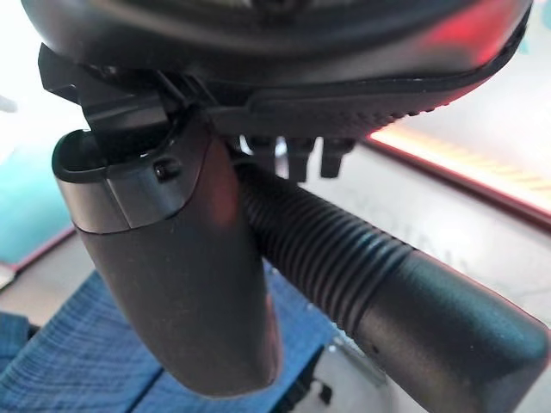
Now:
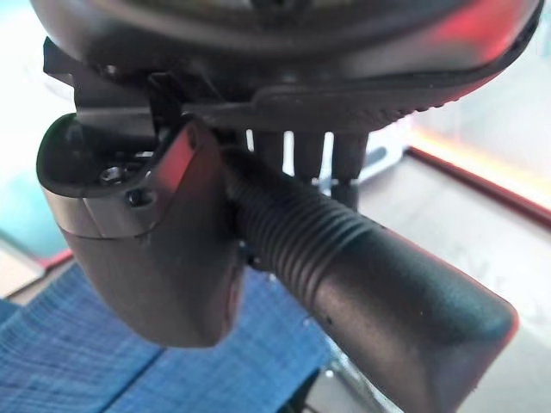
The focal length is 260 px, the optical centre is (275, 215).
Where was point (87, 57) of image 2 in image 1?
on the gripper
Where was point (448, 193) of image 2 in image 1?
hidden
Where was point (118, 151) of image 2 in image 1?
moved
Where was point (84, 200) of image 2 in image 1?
moved
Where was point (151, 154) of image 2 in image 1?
moved
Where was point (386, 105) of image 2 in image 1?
on the gripper
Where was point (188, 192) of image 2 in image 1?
moved
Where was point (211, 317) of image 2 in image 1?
on the gripper
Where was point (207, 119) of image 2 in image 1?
moved
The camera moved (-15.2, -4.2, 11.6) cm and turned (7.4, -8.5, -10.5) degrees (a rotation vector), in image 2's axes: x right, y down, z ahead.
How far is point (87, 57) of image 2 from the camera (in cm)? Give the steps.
Same point in image 1: it moves with the camera, so can't triangulate
Estimated depth ≈ 5.3 cm
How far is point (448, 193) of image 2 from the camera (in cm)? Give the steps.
Same point in image 1: hidden, so can't triangulate
Estimated depth ≈ 72.9 cm
